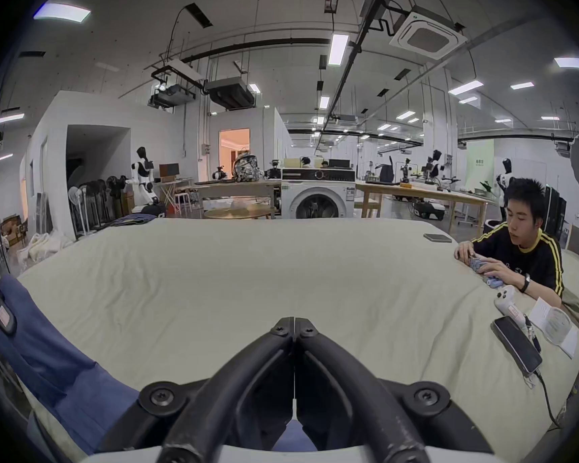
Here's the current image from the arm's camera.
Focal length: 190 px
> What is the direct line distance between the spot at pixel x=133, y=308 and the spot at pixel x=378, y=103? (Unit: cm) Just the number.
1065.1
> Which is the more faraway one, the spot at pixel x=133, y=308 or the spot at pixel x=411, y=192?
spot at pixel x=411, y=192
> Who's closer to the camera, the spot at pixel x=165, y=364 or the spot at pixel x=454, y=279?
spot at pixel x=165, y=364
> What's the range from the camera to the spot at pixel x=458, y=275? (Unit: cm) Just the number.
41.4
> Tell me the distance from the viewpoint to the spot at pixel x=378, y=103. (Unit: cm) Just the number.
736.6
